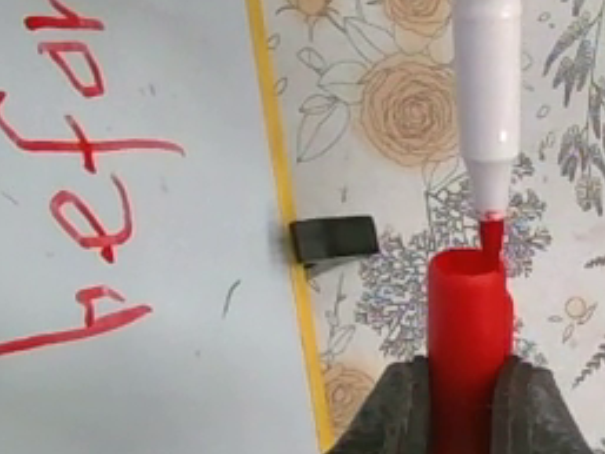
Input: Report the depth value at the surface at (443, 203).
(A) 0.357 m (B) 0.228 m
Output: A
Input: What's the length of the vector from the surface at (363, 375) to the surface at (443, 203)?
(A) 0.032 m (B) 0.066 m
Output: B
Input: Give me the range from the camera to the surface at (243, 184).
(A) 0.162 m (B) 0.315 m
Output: B
